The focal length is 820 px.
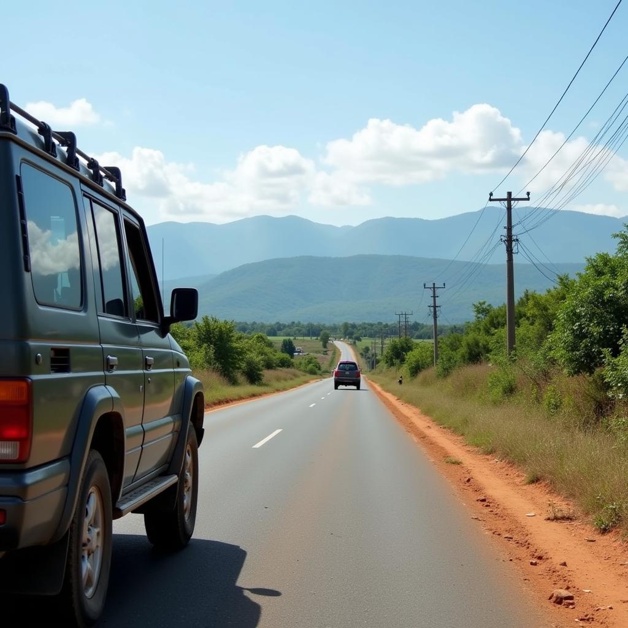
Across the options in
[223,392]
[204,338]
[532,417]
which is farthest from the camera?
[204,338]

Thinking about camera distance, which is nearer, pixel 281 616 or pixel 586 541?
pixel 281 616

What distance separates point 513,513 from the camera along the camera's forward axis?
29.7 feet

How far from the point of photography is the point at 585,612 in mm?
5445

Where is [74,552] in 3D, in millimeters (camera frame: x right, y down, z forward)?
(-1222, 1219, 4168)

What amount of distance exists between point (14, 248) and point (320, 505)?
6.04 meters

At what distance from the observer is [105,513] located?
15.3ft

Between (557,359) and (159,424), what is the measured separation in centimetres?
1207

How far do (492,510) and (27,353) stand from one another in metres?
6.84

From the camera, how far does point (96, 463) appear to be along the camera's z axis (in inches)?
175

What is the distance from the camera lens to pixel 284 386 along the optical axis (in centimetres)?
5869

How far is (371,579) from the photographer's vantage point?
6004 mm

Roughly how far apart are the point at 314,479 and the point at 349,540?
3789 millimetres

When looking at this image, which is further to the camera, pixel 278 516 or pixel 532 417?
pixel 532 417

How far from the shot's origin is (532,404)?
19219mm

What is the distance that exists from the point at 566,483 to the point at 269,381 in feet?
169

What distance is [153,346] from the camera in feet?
20.0

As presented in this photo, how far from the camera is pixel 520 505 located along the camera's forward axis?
31.3 ft

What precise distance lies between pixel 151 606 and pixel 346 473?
22.2 feet

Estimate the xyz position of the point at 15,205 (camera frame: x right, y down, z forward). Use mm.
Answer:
(-1395, -506, 3818)

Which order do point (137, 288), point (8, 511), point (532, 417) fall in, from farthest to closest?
point (532, 417) > point (137, 288) > point (8, 511)

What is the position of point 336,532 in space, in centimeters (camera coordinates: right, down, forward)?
(22, 205, 767)

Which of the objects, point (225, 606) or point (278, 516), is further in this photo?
point (278, 516)
